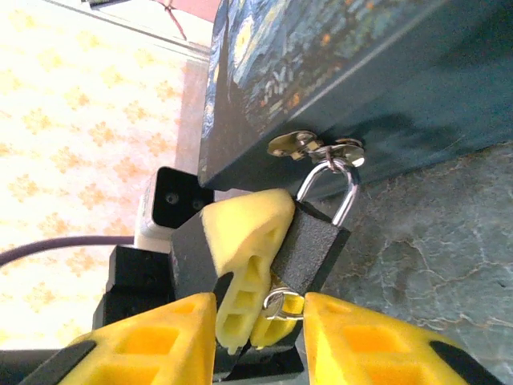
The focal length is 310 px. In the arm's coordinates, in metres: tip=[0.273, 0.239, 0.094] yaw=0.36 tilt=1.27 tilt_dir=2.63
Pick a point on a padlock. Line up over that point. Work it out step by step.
Padlock: pixel (316, 238)
Where the gripper would land: (437, 307)
Error right in the picture ≈ 0.006 m (as if seen from straight overhead; perspective puts the point's pixel left of the landing spot)
Error up in the picture ≈ 0.022 m
Picture right, in the arm's axes = (cos(yaw), sin(yaw)) = (cos(0.36), sin(0.36)) = (0.936, 0.352)
Picture up, in the arm's axes = (-sin(yaw), cos(yaw)) = (-0.352, 0.936)
Move = error right × picture right + error up × picture up = 0.006 × (0.936, 0.352) + 0.022 × (-0.352, 0.936) = (-0.002, 0.023) m
Goal = tip + move = (0.273, 0.239) + (-0.002, 0.023) = (0.271, 0.262) m
Distance to move = √((-0.002)² + 0.023²) = 0.023 m
Lined up before moving (within 0.02 m)? 0.023 ≥ 0.02, so no
